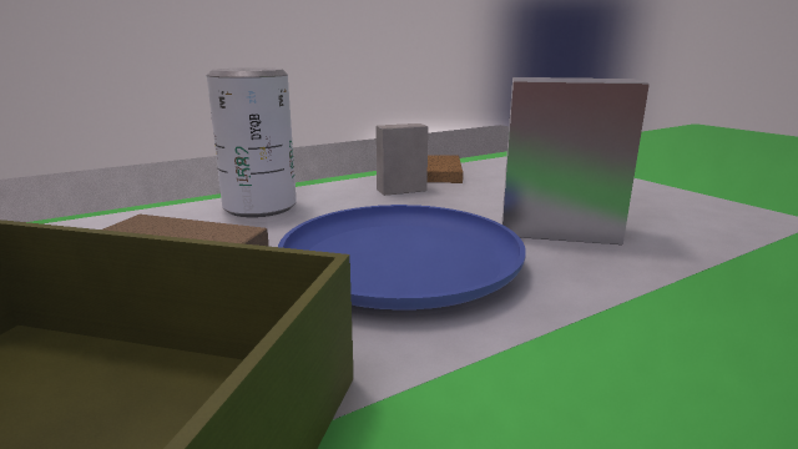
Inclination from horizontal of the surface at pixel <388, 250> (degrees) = 0
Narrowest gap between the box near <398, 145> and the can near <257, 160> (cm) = 8.6
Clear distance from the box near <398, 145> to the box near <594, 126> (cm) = 10.7
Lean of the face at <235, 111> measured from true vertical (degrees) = 0
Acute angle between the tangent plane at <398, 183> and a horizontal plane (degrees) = 90
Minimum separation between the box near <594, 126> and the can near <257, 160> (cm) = 18.6
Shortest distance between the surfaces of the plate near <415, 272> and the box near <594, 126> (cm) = 1.3
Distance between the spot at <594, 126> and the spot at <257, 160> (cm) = 26.4
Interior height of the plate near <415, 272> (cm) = 1.3
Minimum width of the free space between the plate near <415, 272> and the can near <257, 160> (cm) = 6.6
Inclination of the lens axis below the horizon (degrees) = 20
